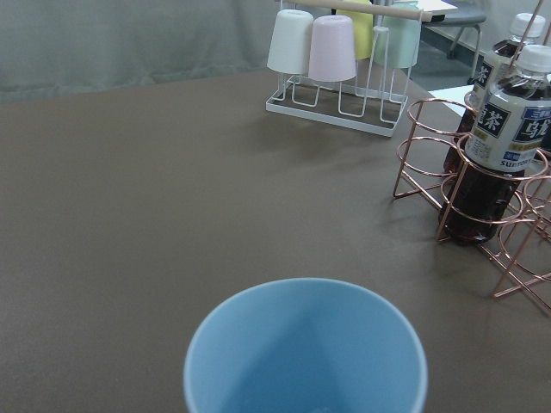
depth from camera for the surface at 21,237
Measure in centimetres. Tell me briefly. In this image, the depth of the surface at 21,237 is roughly 47.2 cm.
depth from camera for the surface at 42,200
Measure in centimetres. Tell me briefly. In this image, the depth of the surface at 42,200 is roughly 52.4 cm.
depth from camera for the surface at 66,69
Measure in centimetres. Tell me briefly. In this image, the depth of the surface at 66,69 is roughly 122.9 cm.
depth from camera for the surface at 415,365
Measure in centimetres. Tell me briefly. In this image, the depth of the surface at 415,365 is roughly 15.2 cm.
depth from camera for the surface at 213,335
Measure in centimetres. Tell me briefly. In this image, the depth of the surface at 213,335 is roughly 17.0 cm.
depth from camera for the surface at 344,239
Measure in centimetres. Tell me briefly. In this image, the depth of the surface at 344,239 is roughly 47.1 cm.
